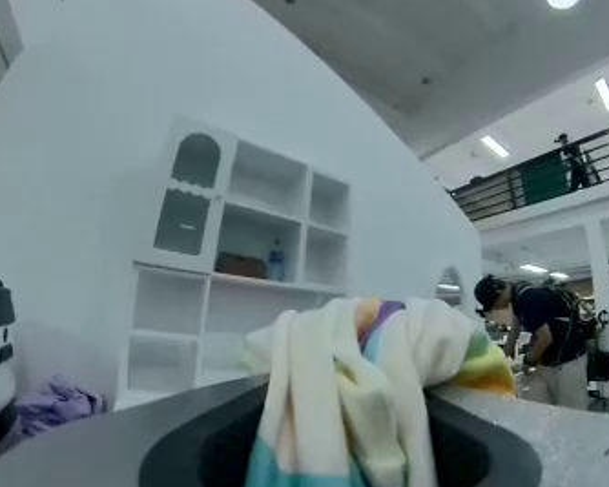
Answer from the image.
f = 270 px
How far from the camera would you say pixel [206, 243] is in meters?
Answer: Approximately 1.12 metres.
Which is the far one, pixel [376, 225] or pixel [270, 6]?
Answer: Pixel [270, 6] is more distant.
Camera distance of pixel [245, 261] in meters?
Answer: Roughly 1.30 metres from the viewpoint.
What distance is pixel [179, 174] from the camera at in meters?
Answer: 1.15 metres or so.
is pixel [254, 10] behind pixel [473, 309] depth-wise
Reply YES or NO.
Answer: NO.
